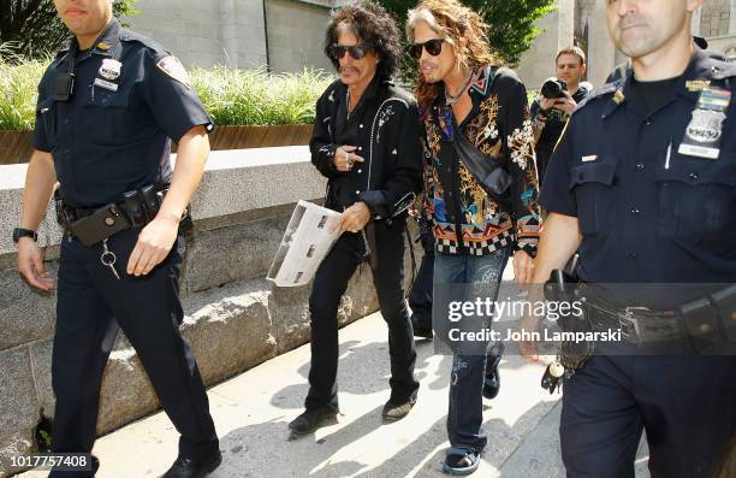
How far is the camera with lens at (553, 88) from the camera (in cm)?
460.9
